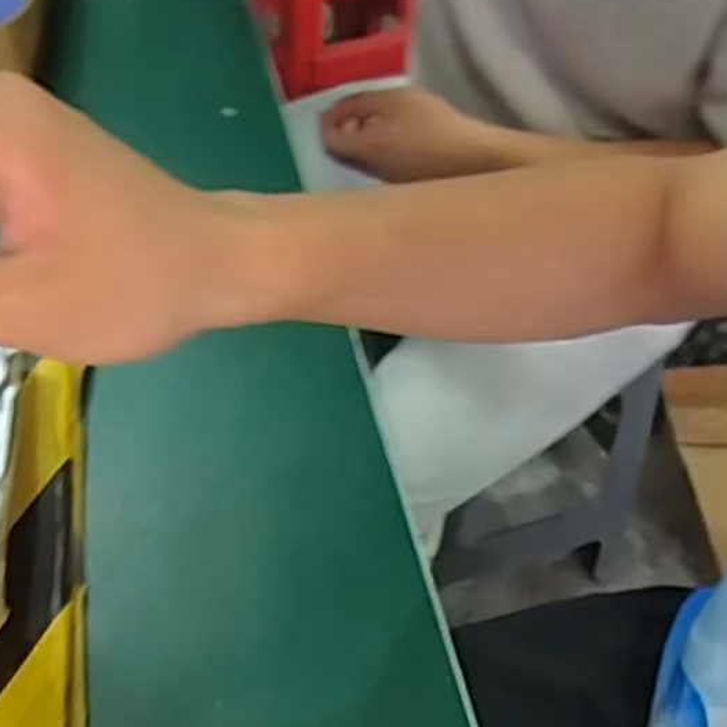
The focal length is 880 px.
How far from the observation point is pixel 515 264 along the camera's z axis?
1.169 feet

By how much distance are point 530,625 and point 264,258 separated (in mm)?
354

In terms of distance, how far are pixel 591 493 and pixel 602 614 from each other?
2.866ft

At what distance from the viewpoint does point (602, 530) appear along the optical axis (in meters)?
1.163

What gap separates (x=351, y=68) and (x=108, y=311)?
6.191ft

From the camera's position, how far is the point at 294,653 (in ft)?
1.285

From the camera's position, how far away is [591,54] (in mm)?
655

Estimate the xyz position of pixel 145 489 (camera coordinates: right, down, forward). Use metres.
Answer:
(-0.108, 0.062, 0.421)

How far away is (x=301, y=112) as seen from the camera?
3.020 feet

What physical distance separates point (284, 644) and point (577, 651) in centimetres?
19.7

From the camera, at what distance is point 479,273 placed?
0.349 meters

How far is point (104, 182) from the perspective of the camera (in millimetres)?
233

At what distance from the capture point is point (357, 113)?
71.7cm

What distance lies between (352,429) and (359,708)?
5.45 inches

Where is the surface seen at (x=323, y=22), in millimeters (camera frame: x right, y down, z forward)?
(-113, -860, 2278)

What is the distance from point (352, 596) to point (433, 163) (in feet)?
1.347

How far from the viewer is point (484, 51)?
740 mm

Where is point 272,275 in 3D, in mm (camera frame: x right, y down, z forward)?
(-30, -27, 279)
